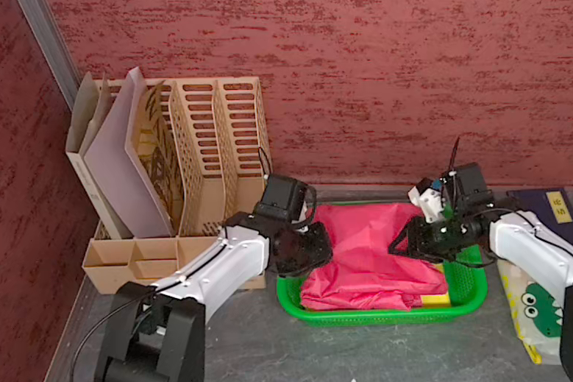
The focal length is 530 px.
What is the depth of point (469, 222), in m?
0.771
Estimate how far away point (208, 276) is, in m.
0.593
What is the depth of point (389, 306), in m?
0.916
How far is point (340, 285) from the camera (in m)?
0.928
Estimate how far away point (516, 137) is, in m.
1.161
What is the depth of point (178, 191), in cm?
109.5
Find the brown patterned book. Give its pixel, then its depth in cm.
(155, 143), 102.7 cm
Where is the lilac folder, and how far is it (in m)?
(109, 160), 0.947 m
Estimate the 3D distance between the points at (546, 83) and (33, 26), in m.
0.956
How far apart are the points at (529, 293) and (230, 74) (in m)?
0.713
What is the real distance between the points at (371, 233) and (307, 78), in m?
0.335
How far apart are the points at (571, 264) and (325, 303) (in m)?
0.451
